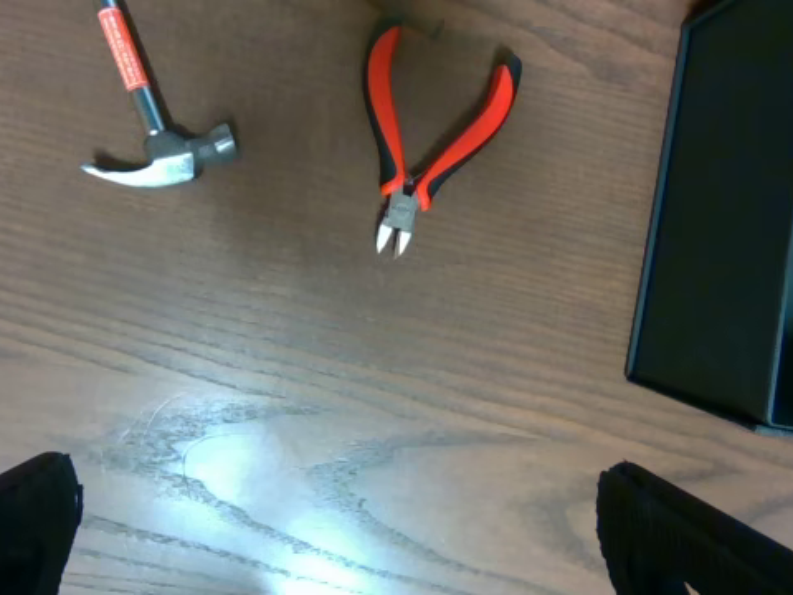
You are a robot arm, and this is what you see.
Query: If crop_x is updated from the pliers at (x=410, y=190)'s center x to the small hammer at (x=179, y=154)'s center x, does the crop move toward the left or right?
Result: left
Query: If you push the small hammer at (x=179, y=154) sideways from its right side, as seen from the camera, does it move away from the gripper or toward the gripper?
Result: away from the gripper
